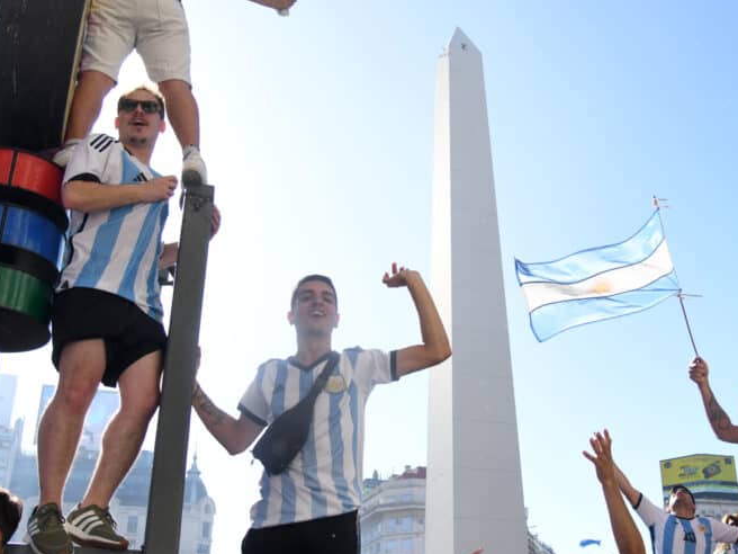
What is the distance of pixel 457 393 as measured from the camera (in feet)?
49.4

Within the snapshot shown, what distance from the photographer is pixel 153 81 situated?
126 inches

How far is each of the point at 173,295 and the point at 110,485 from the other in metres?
0.51

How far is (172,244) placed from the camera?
2935 millimetres

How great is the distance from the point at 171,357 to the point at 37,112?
0.86m

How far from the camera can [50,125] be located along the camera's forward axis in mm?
2621

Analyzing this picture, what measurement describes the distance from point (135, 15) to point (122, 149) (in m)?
0.77

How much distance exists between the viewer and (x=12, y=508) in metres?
2.24

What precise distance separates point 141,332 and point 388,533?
183 ft

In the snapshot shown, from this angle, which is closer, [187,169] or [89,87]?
[187,169]

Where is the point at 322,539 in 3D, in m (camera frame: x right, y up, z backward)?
(-0.14, -0.81, -2.70)

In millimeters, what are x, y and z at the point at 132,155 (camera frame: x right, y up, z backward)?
(-710, 364, -2716)

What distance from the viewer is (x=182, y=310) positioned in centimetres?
228

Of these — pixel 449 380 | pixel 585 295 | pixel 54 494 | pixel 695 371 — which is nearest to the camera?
pixel 54 494

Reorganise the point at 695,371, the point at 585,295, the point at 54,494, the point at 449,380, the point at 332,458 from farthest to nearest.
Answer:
1. the point at 449,380
2. the point at 585,295
3. the point at 695,371
4. the point at 332,458
5. the point at 54,494

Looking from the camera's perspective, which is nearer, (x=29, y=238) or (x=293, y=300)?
(x=29, y=238)

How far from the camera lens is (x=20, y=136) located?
2.61 m

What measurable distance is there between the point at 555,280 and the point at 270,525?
28.5 feet

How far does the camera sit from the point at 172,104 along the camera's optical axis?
3112 millimetres

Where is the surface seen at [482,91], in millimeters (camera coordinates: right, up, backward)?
(2353, 3828, -17916)

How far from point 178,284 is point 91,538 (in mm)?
639

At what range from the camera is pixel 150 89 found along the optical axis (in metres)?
2.98

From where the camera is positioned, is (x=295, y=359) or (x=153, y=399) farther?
(x=295, y=359)
